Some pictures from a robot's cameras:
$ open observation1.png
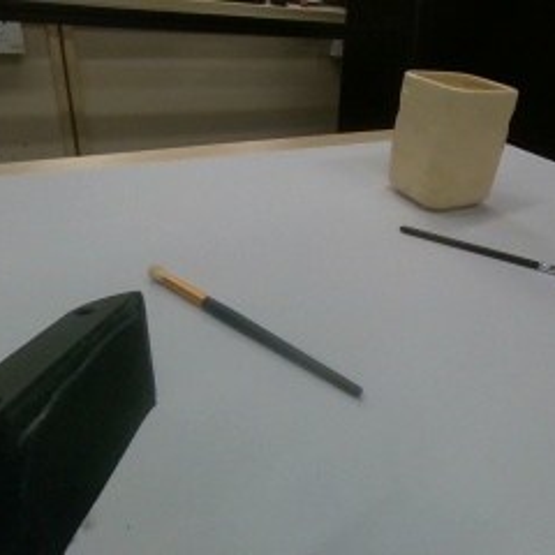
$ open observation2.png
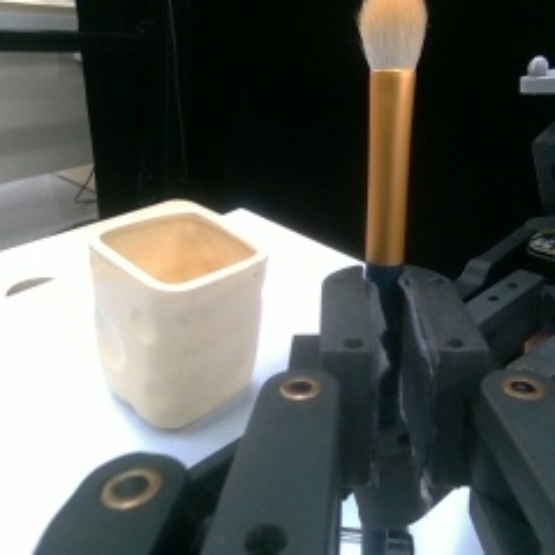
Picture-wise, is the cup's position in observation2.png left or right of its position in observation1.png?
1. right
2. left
2
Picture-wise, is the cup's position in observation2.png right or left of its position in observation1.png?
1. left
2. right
1
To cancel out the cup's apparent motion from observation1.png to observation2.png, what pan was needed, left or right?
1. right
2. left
2
